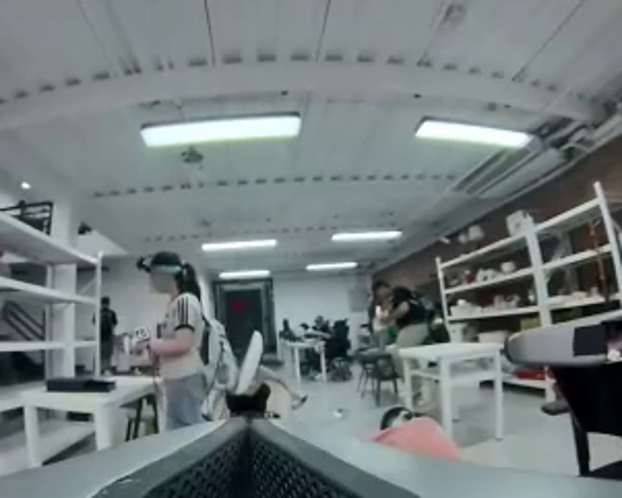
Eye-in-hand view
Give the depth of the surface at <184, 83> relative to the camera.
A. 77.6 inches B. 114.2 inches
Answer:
A. 77.6 inches
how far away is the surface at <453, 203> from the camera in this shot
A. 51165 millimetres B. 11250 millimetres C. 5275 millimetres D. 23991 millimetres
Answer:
C. 5275 millimetres
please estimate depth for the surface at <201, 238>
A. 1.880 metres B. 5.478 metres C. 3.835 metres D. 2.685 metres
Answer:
B. 5.478 metres
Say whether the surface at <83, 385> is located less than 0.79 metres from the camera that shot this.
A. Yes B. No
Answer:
B. No
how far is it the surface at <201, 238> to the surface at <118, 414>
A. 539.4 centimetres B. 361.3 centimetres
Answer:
B. 361.3 centimetres
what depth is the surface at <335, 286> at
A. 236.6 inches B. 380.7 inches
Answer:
A. 236.6 inches
